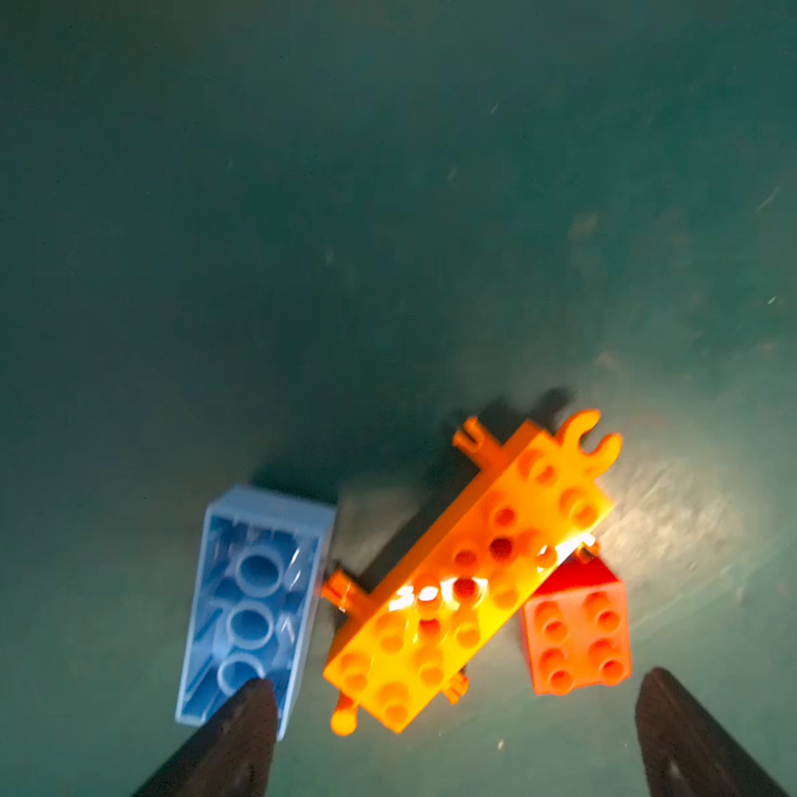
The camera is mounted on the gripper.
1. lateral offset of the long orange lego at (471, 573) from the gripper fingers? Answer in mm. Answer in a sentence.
The lateral move that lines the hand up with the long orange lego at (471, 573) is 8 millimeters to the right.
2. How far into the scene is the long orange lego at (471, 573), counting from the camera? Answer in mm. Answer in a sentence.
From the viewpoint of this photo, the long orange lego at (471, 573) is 132 millimeters away.
